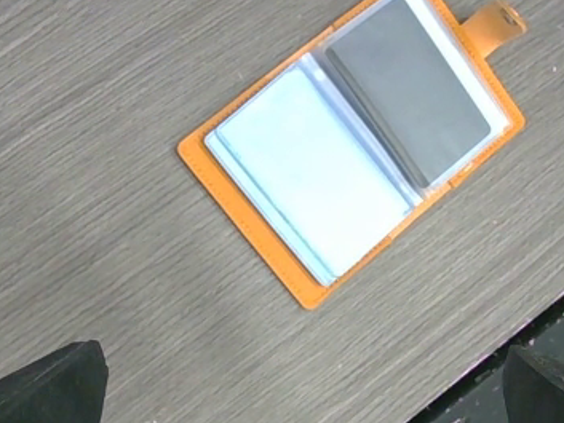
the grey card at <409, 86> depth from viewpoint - 354 millimetres
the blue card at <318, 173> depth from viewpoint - 344 millimetres
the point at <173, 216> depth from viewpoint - 336 millimetres
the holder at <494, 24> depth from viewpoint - 365 millimetres
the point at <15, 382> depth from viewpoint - 116 millimetres
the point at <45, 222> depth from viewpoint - 324 millimetres
